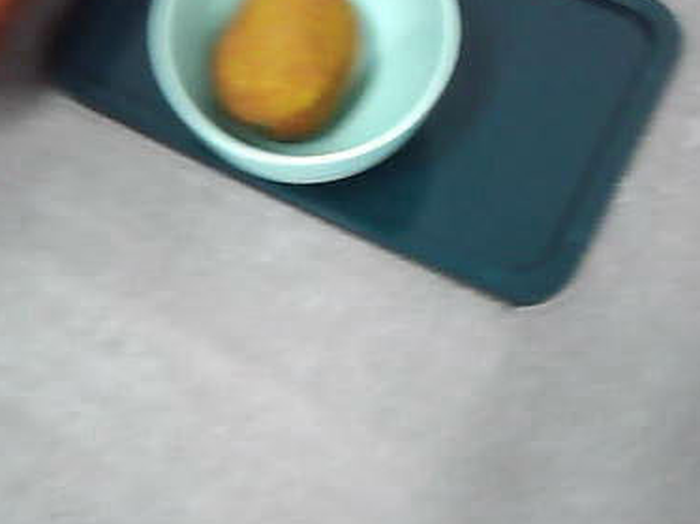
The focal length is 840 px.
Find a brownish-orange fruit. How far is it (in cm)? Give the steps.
Pixel: (286, 55)
Edges: (224, 26), (350, 84)
Span in the image = √((350 − 224)² + (84 − 26)²) = 139 px
True span ≈ 6.0 cm
Distance from the camera = focal length × true span / span in the image = 840 × 6.0 / 139 = 36.3 cm
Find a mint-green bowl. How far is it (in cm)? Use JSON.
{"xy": [413, 8], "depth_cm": 36.1}
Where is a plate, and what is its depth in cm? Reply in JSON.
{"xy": [543, 158], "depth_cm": 38.2}
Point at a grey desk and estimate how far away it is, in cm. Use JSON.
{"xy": [224, 444], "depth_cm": 36.3}
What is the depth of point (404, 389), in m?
0.36
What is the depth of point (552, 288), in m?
0.36
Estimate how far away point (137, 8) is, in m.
0.42
